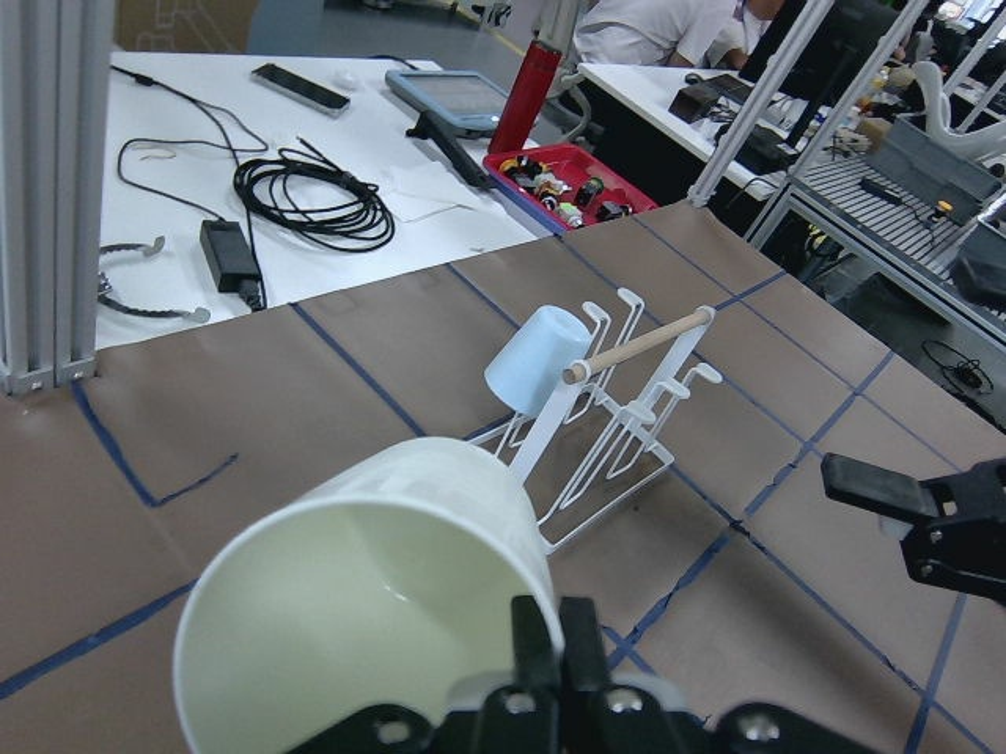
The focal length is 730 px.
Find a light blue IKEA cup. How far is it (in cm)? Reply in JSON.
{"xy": [554, 338], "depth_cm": 63.2}
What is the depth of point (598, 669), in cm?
12.7
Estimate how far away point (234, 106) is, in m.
1.185
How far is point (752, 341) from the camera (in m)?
1.125
